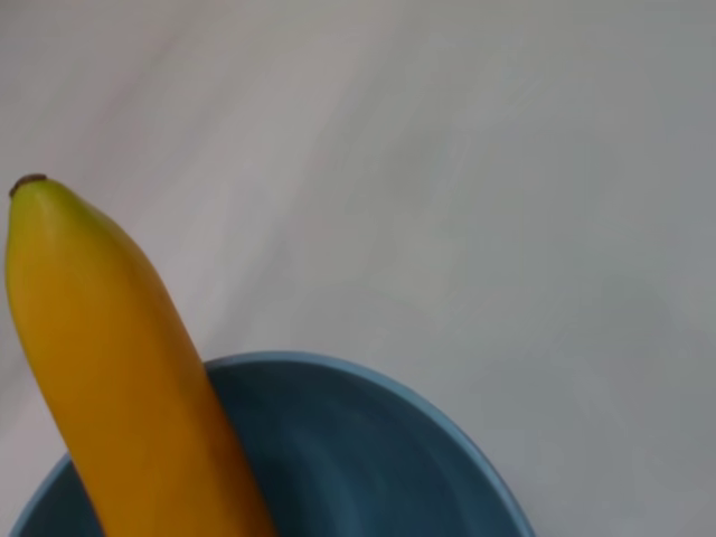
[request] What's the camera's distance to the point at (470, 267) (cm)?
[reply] 27.8 centimetres
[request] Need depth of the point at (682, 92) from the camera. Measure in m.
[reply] 0.294 metres
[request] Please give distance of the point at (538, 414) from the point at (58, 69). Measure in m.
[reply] 0.370 metres
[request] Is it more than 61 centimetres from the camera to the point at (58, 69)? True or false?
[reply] false
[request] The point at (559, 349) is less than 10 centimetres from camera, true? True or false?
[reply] false
